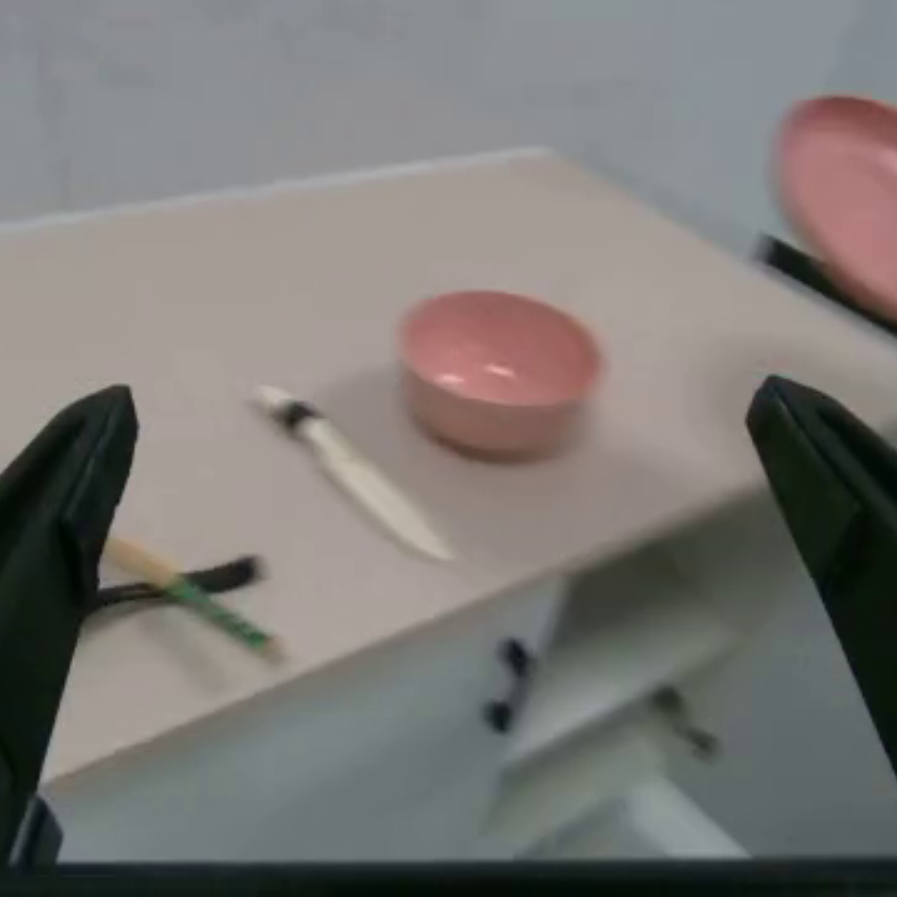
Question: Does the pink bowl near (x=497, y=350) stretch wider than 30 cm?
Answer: nope

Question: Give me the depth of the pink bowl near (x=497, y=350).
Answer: About 63.9 cm from the camera.

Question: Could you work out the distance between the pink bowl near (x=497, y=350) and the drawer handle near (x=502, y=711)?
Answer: Looks like 28.1 cm.

